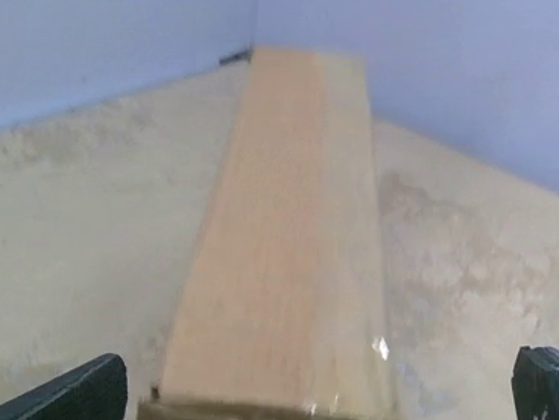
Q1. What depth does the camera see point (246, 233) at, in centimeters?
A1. Approximately 21.6 cm.

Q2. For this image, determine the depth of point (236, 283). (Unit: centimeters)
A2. Approximately 19.4 cm.

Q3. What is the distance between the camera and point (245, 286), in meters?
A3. The camera is 0.193 m from point (245, 286).

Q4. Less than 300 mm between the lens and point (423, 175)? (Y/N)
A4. N

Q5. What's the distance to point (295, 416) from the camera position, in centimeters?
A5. That's 15.7 cm.

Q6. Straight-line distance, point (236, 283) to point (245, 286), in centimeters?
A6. Somewhere around 0.3 cm.

